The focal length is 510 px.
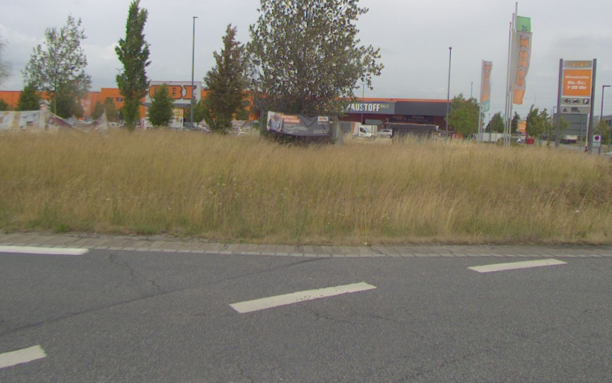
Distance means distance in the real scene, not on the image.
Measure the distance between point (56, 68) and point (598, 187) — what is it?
27.3 m

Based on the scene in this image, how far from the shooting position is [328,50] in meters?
24.7

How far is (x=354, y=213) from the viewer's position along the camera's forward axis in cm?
882

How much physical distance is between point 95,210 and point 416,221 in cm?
525

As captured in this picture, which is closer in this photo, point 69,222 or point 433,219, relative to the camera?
point 69,222

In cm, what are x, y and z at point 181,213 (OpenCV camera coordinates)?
(-197, 33, 823)

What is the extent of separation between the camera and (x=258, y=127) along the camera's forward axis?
76.6 feet

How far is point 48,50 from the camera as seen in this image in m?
28.8

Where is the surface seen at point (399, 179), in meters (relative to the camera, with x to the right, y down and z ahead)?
(2.16, -0.27, 11.82)

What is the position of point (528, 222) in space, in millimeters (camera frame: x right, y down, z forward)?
(3591, 470, 8342)

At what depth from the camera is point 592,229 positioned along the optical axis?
843 centimetres

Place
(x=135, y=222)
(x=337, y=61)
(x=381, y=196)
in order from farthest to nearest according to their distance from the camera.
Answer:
(x=337, y=61) → (x=381, y=196) → (x=135, y=222)

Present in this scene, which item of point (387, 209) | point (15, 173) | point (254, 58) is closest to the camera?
point (387, 209)

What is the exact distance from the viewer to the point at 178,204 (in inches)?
382

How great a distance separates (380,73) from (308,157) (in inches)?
448

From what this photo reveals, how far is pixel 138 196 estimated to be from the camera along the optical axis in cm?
1080

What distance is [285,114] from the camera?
77.8ft

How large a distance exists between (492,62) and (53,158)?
167ft

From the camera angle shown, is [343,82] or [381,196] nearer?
[381,196]

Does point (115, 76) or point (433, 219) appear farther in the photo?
point (115, 76)

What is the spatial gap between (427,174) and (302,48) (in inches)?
615

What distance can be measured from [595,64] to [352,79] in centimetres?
2094

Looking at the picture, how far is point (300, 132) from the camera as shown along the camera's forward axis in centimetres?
2370
